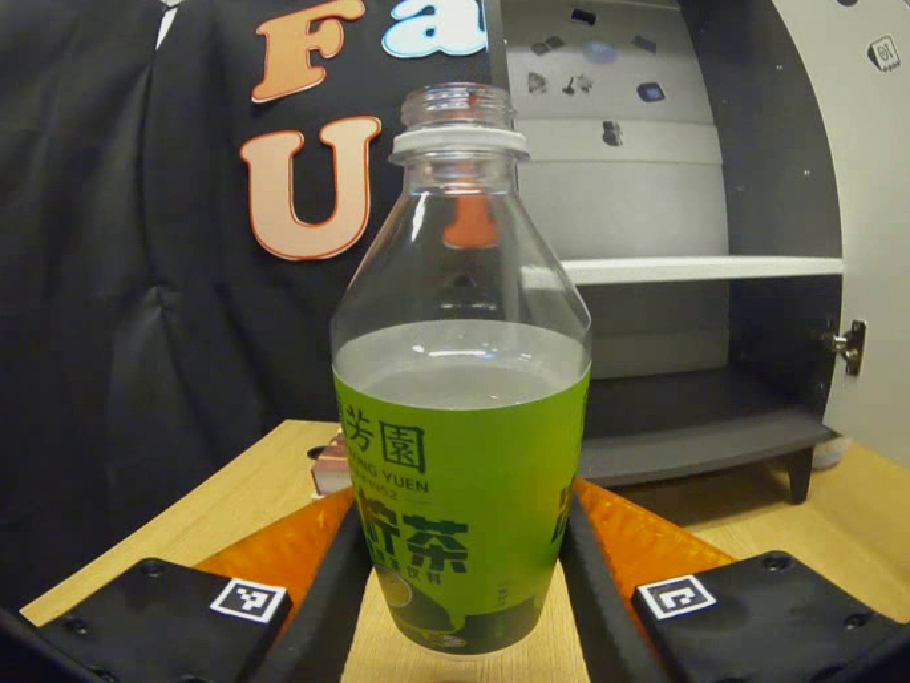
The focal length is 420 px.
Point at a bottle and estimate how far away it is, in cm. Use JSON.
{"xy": [461, 315], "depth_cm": 8.6}
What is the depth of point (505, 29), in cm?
59.9
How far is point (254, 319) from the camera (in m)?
0.832
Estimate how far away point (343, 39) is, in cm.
78.9
